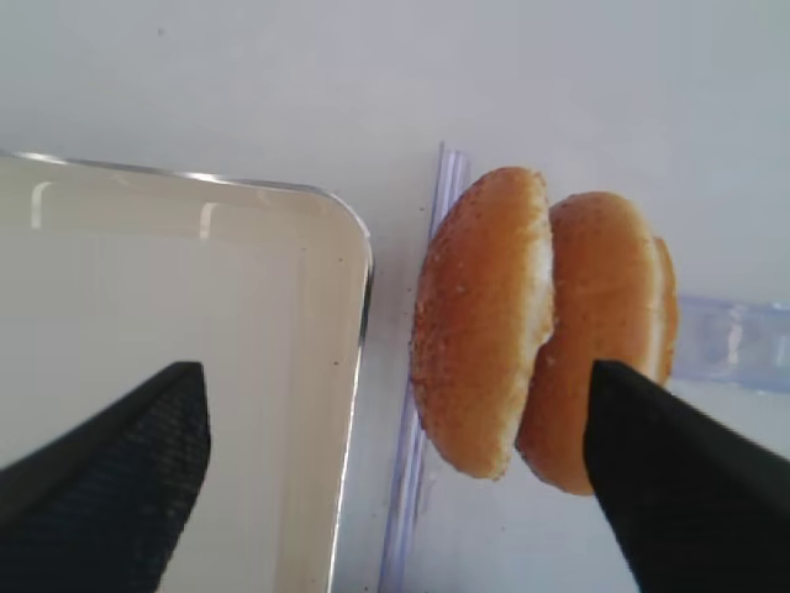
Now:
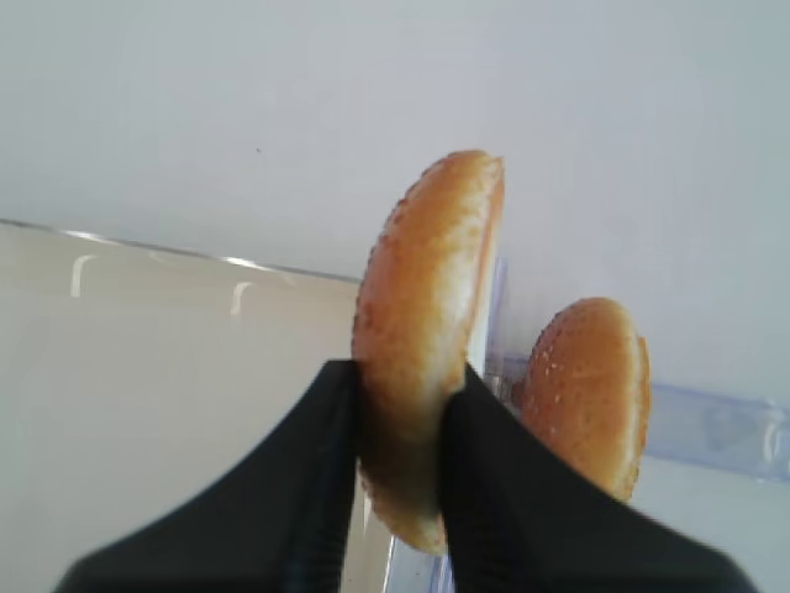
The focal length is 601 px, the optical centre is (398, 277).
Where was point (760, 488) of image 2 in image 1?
[764, 401]
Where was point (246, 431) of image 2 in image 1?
hidden
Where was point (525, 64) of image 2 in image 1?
out of view
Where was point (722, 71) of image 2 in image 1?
out of view
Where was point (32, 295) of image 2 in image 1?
out of view
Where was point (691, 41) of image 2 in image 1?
out of view
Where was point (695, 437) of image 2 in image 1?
[695, 350]
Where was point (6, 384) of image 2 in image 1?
out of view
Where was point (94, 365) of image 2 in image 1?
out of view
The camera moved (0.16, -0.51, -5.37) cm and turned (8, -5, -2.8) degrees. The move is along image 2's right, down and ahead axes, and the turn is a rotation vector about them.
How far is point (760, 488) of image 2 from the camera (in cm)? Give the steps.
Match in image 1: (764, 401)
Lens distortion: small
Corrected for the turn = (764, 401) rotated by (-8, 5, 2.8) degrees = (849, 524)
Parallax in x = 849 - 760 = 89 px
Pixels from centre = 849 - 398 = 451 px
Depth = (focal length * move right - pixels from centre * move ahead) / parallax = (601 * 0.16 - 451 * (-5.37)) / 89 = (96.16 - (-2421.87)) / 89 = 2518.03 / 89 = 28.3 cm
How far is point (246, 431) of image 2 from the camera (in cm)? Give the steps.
Match in image 1: hidden, so can't triangulate
Estimated depth: about 31.1 cm
